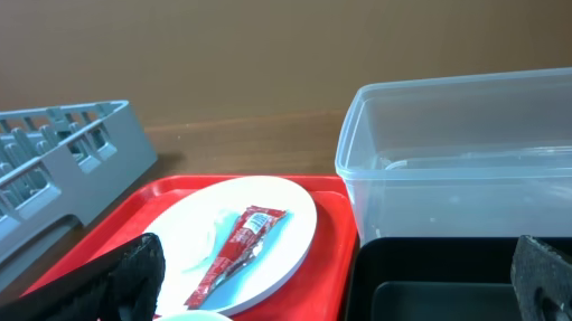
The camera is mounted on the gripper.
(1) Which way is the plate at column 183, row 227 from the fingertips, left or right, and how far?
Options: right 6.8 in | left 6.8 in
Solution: left 6.8 in
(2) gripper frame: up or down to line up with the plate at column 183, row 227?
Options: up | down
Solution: down
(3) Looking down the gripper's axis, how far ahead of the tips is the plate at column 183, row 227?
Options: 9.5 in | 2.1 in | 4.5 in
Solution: 9.5 in
